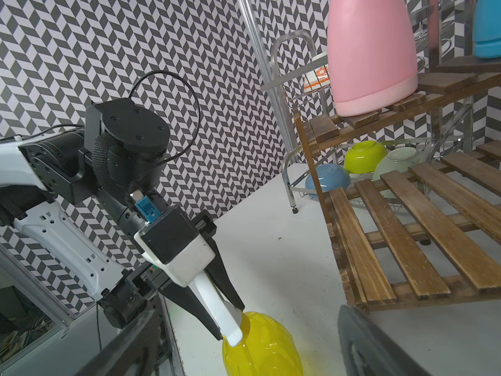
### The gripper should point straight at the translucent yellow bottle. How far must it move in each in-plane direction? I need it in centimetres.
3.3 cm to the right; 14.2 cm down

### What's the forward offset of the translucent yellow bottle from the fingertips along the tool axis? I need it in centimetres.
6.1 cm

